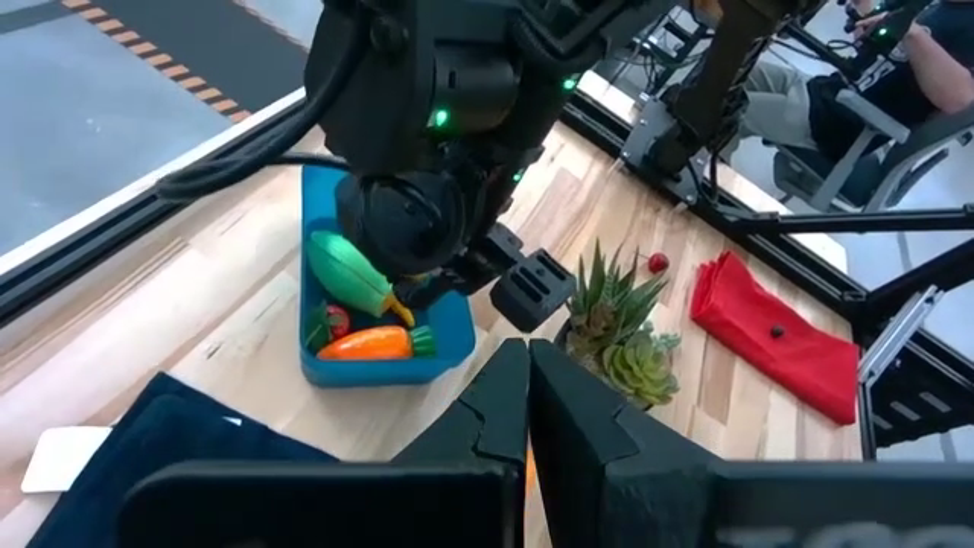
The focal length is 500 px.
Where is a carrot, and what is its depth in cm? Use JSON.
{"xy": [381, 343], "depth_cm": 37.4}
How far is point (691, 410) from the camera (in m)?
0.511
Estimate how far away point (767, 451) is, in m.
0.521
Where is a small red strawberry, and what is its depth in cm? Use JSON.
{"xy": [658, 264], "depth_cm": 60.2}
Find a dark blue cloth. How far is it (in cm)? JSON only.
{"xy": [174, 428], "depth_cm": 31.7}
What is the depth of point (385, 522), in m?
0.036
